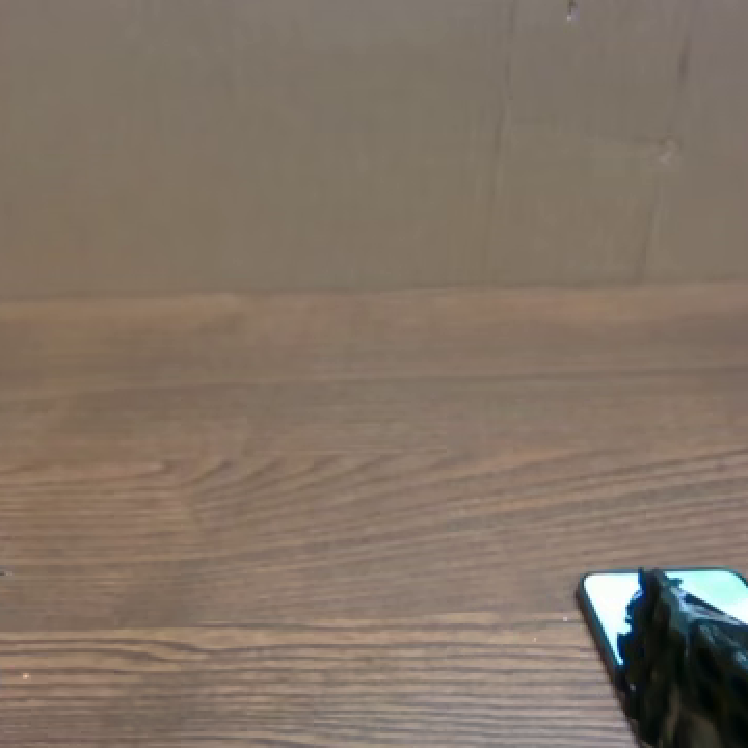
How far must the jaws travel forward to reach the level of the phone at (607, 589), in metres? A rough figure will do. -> roughly 0.16 metres
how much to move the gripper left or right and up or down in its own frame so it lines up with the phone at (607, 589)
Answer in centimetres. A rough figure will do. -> right by 13 centimetres / down by 15 centimetres
